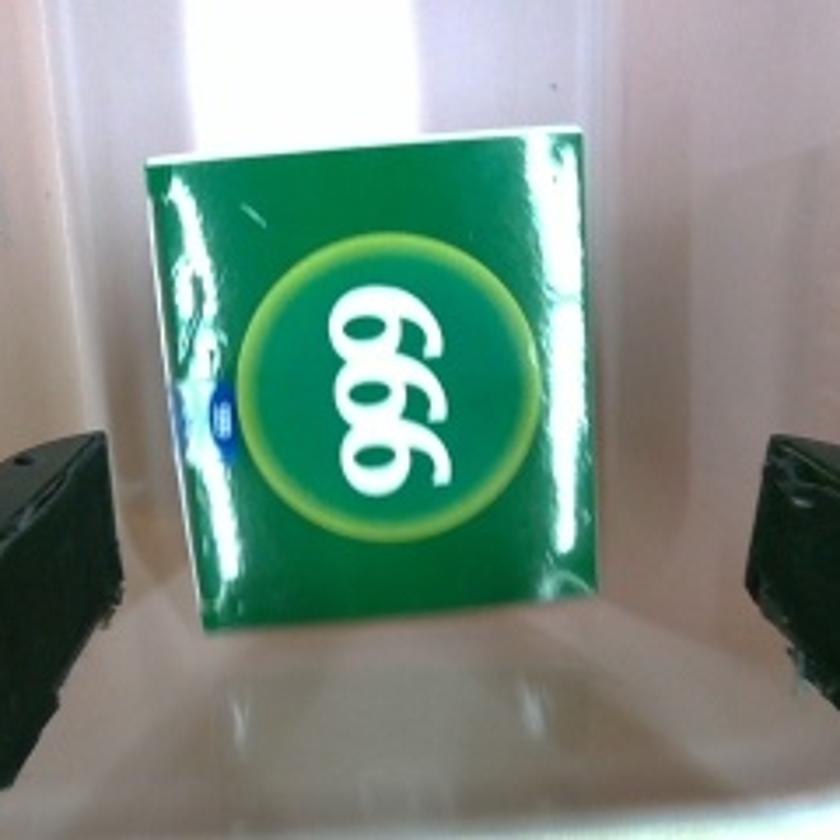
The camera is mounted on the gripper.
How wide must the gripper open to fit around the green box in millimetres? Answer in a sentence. The estimated width of the green box is 79 mm.
